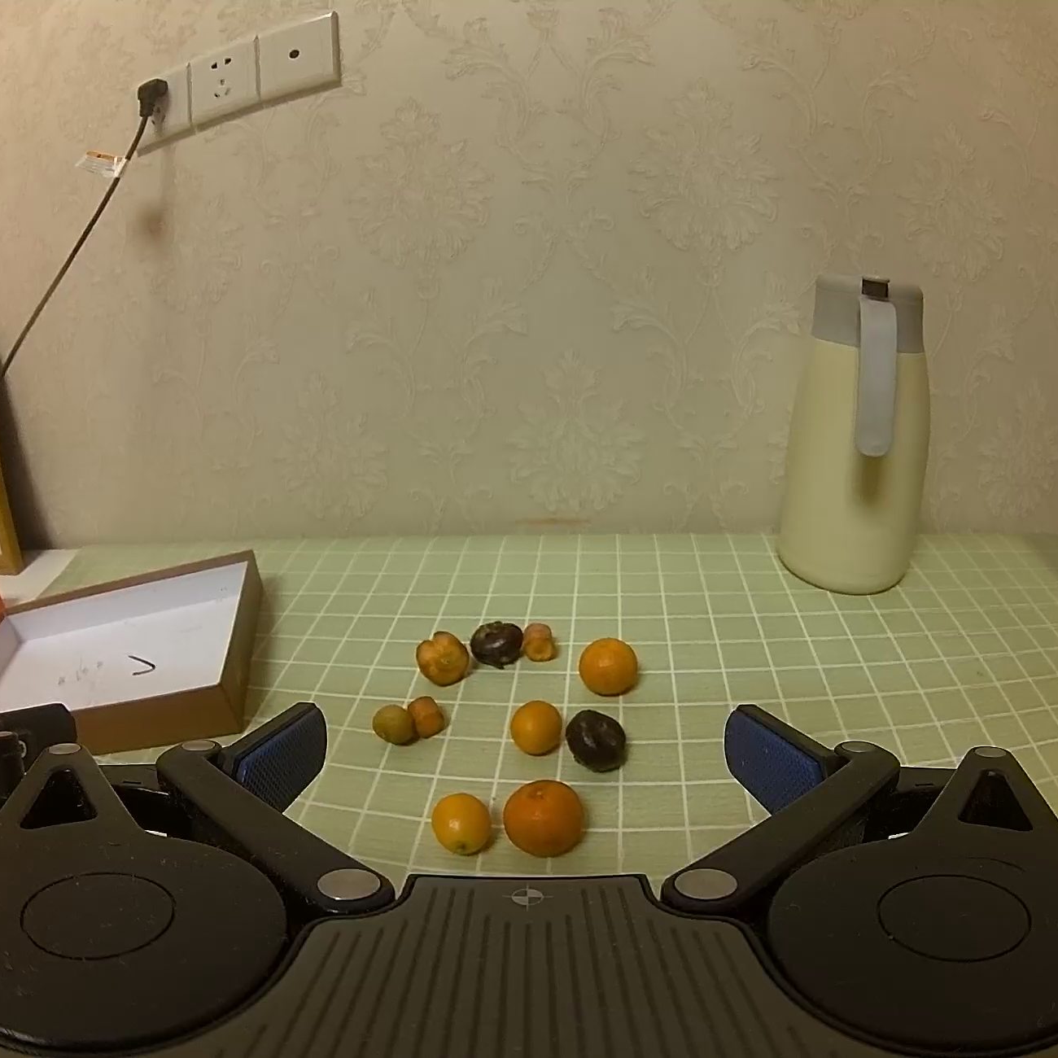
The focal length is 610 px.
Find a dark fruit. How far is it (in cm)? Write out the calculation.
Pixel: (598, 744)
Edges: (566, 741), (625, 741)
Size in the image = 625 - 566 = 59 px
True size ≈ 3.5 cm
Depth = focal length * true size / size in the image = 610 * 3.5 / 59 = 36.2 cm
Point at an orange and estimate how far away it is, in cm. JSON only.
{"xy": [544, 817], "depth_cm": 29.0}
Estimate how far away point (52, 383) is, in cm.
59.3
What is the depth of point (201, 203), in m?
0.486
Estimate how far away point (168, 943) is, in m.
0.041
